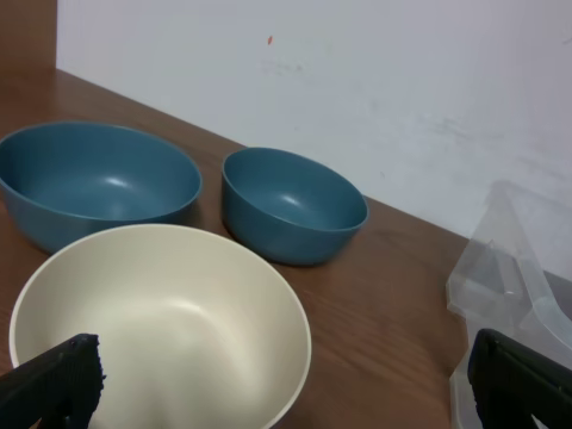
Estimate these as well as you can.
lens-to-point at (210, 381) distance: 26.0 centimeters.
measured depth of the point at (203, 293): 30.0 centimeters.
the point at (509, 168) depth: 54.5 centimeters.
